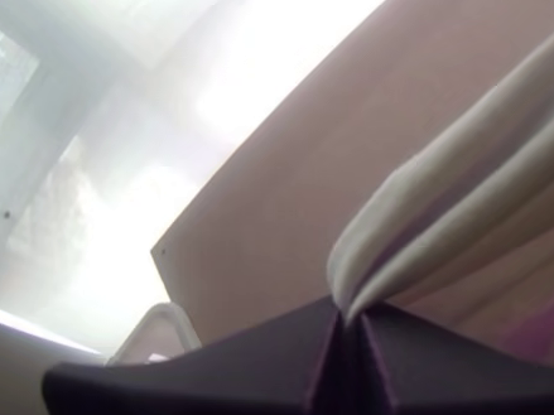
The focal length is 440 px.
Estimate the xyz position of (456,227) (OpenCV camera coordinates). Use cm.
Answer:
(4.1, 0.5, 9.3)

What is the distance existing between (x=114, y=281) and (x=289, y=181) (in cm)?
48.6

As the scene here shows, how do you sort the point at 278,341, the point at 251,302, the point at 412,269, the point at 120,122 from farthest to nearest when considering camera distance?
the point at 120,122, the point at 251,302, the point at 412,269, the point at 278,341

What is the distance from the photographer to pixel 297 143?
21.49 inches

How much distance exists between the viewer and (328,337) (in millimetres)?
74

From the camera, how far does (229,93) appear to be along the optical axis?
2.311 feet

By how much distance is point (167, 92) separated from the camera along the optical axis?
2.150 feet

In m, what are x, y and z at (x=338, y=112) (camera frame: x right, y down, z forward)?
(0.075, -0.117, 0.524)

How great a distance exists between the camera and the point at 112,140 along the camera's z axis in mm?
660

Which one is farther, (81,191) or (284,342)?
(81,191)

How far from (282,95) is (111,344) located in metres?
0.67

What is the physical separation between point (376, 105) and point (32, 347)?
2.813ft

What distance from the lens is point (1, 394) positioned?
0.85 metres

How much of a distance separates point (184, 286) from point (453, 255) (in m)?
0.51

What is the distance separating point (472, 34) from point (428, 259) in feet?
1.51

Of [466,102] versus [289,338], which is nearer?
[289,338]

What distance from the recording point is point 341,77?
55.0cm

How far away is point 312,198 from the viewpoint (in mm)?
492

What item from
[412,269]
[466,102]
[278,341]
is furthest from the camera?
[466,102]

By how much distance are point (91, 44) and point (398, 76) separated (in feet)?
1.41

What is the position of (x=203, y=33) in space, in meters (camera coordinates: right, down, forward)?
(-0.119, -0.263, 0.624)

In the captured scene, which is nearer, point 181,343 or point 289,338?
point 289,338

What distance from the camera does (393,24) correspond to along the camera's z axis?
536 millimetres
